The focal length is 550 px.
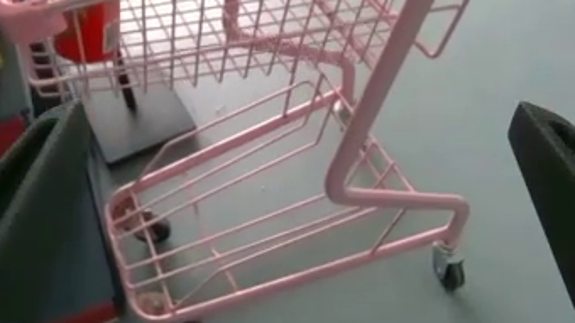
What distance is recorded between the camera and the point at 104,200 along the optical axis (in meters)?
1.172

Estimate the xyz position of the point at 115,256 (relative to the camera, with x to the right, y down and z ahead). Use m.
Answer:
(-0.294, 0.162, 0.939)

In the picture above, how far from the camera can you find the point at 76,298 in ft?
2.955

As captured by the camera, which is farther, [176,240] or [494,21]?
[494,21]

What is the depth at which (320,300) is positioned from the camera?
1065 millimetres

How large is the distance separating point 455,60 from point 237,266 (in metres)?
0.831

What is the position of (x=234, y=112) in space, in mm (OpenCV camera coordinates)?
(-124, -112, 1268)

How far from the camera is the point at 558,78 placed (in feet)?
4.853

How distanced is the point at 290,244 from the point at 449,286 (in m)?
0.312

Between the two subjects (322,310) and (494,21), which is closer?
(322,310)

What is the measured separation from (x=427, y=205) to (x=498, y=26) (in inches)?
36.46

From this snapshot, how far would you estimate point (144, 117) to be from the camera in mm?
1303

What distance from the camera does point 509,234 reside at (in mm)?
1178

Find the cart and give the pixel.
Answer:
(393, 21)

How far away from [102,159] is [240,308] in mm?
472

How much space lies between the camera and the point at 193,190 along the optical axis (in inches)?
46.67

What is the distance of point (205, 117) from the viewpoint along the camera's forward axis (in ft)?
4.428

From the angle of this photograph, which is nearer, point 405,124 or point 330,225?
point 330,225
